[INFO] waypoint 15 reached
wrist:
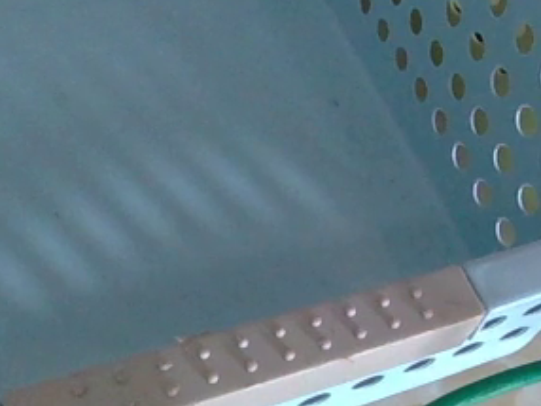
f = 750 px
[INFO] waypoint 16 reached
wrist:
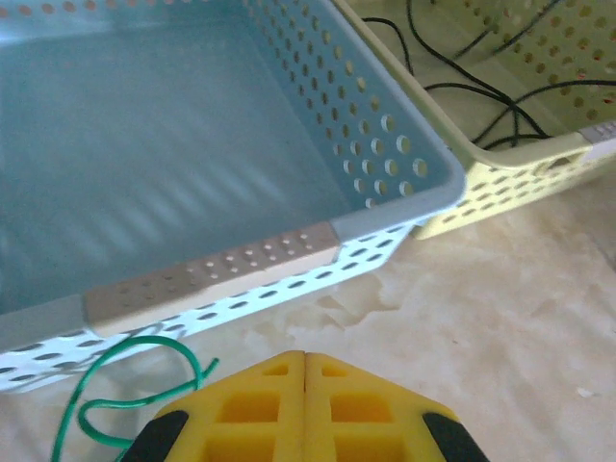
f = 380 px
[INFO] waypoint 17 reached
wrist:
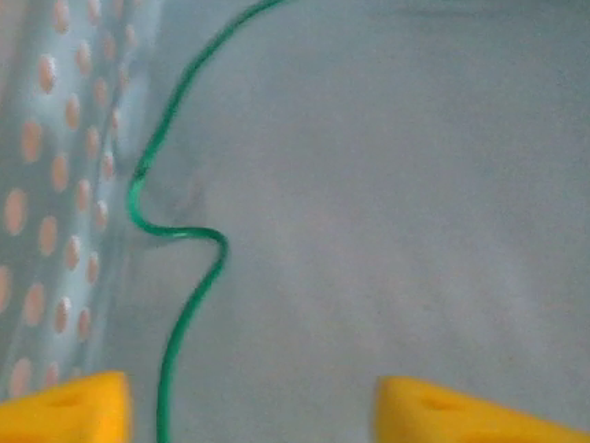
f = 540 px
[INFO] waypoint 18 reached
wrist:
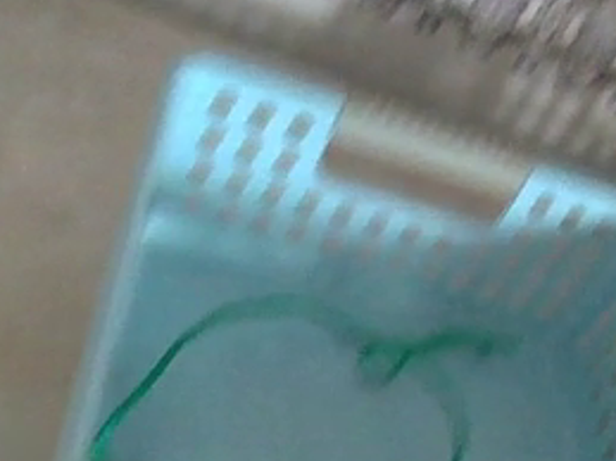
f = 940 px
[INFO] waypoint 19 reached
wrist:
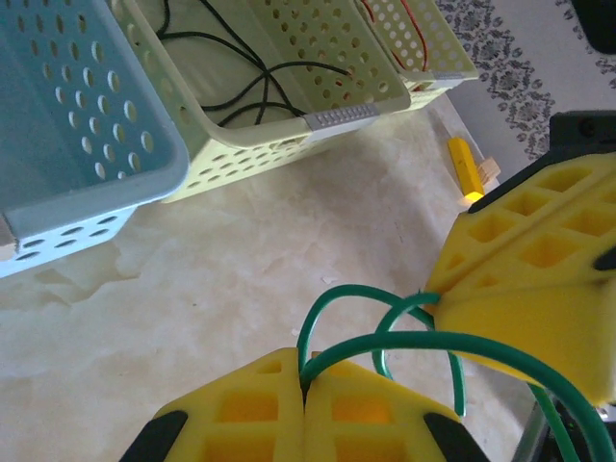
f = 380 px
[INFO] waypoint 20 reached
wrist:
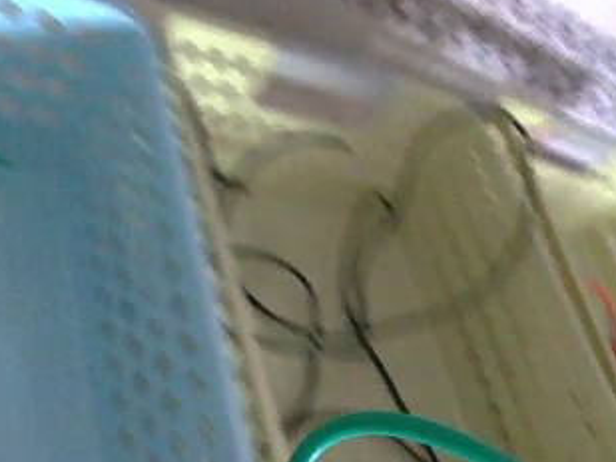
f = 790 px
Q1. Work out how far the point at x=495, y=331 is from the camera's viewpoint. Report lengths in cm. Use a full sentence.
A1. Relative to the camera, the point at x=495, y=331 sits at a depth of 42.4 cm.

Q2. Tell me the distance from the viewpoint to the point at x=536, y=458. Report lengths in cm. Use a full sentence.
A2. From the viewpoint of this photo, the point at x=536, y=458 is 39.4 cm away.

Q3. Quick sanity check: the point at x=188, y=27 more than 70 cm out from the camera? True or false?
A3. false

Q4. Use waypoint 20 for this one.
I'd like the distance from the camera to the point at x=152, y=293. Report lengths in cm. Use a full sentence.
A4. The distance between the lens and the point at x=152, y=293 is 27.9 cm.

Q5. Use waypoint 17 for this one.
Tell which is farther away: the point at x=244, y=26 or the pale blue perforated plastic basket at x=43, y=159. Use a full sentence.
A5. For the point at x=244, y=26 versus the pale blue perforated plastic basket at x=43, y=159, the deeper object is the point at x=244, y=26.

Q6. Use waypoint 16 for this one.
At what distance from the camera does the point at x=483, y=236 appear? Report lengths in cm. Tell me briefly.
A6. The depth of the point at x=483, y=236 is 24.4 cm.

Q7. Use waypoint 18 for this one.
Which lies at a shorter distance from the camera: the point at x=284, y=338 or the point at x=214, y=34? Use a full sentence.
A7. Comparing the point at x=284, y=338 with the point at x=214, y=34, the nearer to the camera is the point at x=284, y=338.

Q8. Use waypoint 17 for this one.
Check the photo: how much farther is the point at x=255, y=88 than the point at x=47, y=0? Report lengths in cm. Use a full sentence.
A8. The range offset of the point at x=255, y=88 beyond the point at x=47, y=0 is 8.3 cm.

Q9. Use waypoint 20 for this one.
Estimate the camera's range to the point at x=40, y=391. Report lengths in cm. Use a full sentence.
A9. The image puts the point at x=40, y=391 at a depth of 28.6 cm.

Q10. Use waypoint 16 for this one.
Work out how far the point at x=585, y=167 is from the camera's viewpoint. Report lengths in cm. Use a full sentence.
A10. The range from the camera to the point at x=585, y=167 is 23.7 cm.

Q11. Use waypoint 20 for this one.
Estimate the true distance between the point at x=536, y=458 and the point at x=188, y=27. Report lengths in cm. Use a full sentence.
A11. Between the point at x=536, y=458 and the point at x=188, y=27, the distance is 26.7 cm.

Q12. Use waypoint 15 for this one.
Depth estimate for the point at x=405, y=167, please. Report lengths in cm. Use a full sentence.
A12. From where the picture was taken, the point at x=405, y=167 is about 25.1 cm away.

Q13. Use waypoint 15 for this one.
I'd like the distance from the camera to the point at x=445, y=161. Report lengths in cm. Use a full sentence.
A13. From where the picture was taken, the point at x=445, y=161 is about 23.8 cm away.

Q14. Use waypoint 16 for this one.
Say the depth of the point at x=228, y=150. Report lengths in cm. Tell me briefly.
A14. The point at x=228, y=150 sits 25.0 cm from the camera.

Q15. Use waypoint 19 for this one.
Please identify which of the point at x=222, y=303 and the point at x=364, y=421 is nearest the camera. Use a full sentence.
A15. Between the point at x=364, y=421 and the point at x=222, y=303, the nearer to the camera turns out to be the point at x=364, y=421.

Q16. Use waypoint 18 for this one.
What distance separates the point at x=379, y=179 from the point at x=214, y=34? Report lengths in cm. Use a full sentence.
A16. The point at x=379, y=179 and the point at x=214, y=34 are 20.6 cm apart.

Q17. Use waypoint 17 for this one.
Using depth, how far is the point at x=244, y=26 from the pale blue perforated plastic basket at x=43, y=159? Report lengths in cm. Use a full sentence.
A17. The distance from the point at x=244, y=26 to the pale blue perforated plastic basket at x=43, y=159 is 10.9 cm.

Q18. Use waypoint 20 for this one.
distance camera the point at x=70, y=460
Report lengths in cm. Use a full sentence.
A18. Measured from the camera, the point at x=70, y=460 is 27.6 cm away.

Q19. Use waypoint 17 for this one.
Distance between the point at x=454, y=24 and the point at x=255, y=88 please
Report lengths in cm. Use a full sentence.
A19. Taking depth into account, the point at x=454, y=24 and the point at x=255, y=88 are 7.8 cm apart.

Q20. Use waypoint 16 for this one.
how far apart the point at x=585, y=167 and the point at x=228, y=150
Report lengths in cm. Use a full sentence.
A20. The distance separating the point at x=585, y=167 and the point at x=228, y=150 is roughly 22.9 cm.

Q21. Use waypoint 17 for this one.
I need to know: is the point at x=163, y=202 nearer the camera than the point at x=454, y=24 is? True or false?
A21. true

